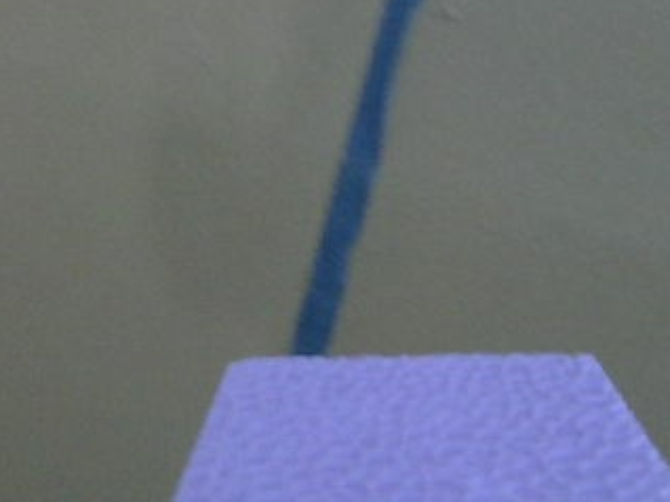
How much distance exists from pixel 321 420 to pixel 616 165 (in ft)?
0.51

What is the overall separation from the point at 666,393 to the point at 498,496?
0.535 feet

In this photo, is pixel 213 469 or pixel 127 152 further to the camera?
pixel 127 152

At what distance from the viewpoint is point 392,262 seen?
0.830 ft

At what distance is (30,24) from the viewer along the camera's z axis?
0.26 metres

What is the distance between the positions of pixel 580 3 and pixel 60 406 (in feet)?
0.57

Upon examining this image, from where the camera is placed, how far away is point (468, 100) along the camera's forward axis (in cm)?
24.8

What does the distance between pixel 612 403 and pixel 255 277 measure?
6.01 inches

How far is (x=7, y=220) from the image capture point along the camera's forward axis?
268 millimetres

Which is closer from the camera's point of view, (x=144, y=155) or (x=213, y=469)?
(x=213, y=469)

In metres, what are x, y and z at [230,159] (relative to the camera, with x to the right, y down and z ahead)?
(-0.028, -0.024, 0.257)

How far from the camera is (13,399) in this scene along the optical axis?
271 mm

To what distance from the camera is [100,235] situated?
0.26 m

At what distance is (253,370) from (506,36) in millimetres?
148

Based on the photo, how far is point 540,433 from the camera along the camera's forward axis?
109 millimetres

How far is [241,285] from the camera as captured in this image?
0.26 m

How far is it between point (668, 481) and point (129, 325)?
0.617 ft

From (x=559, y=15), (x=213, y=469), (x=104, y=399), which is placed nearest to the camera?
(x=213, y=469)

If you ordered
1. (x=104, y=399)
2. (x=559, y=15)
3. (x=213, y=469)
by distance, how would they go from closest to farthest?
(x=213, y=469)
(x=559, y=15)
(x=104, y=399)

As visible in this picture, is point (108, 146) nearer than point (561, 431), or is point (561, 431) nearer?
point (561, 431)

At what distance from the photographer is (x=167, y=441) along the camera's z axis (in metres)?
0.27

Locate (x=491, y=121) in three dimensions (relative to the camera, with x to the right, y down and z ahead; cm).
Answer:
(4.0, -3.3, 24.7)

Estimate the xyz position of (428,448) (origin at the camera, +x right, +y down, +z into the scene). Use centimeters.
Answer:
(1.0, 2.1, 10.6)
